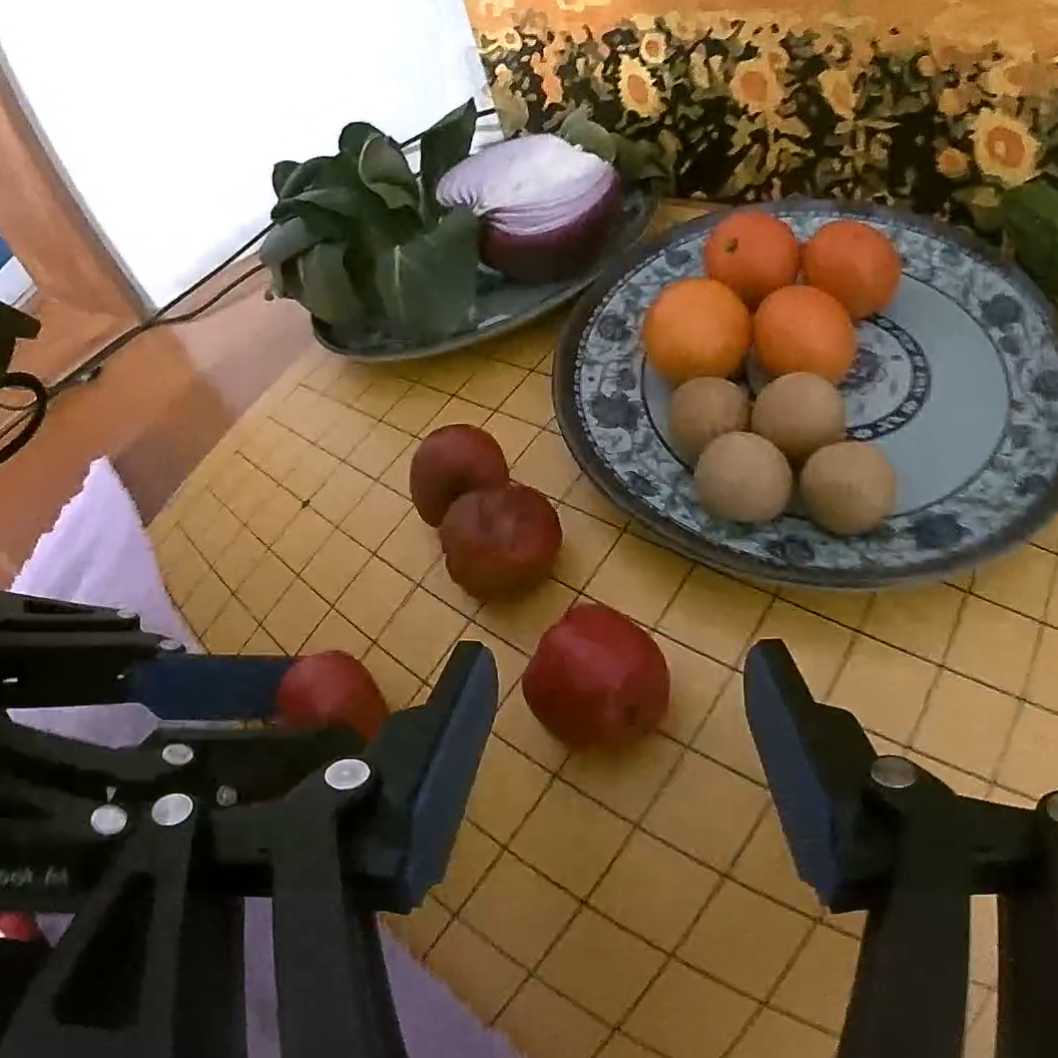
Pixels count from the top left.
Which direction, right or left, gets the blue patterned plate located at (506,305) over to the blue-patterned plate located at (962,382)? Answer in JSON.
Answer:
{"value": "right"}
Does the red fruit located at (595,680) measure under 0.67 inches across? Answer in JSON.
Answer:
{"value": false}
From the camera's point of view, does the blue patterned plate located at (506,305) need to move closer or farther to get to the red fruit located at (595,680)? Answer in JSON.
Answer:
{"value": "closer"}
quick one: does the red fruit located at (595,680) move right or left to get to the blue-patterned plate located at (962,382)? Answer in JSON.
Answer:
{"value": "right"}
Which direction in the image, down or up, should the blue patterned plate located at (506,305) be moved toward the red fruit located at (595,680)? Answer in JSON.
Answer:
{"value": "down"}
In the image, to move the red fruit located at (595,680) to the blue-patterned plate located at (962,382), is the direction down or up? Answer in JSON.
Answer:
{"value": "up"}
